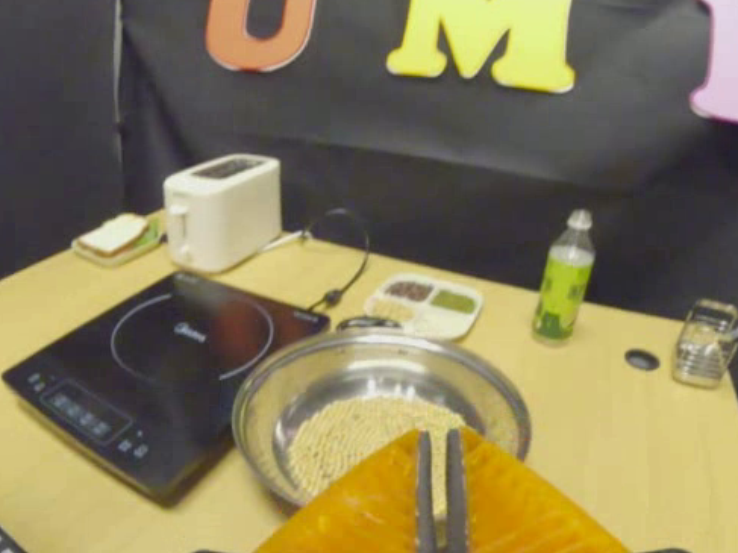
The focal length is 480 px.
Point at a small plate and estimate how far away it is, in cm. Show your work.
Location: (423, 300)
Edges: (374, 293), (474, 318)
Size in pixels = sqrt((474 - 374)^2 + (318 - 293)^2) = 103 px
Real size: about 15.7 cm
Depth = focal length * real size / size in pixels = 480 * 15.7 / 103 = 73.2 cm
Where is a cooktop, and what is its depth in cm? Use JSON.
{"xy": [134, 381], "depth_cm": 41.4}
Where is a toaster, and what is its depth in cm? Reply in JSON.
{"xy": [222, 194], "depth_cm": 70.0}
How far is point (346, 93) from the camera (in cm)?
90.3
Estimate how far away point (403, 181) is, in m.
0.940
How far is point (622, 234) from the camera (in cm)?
85.6
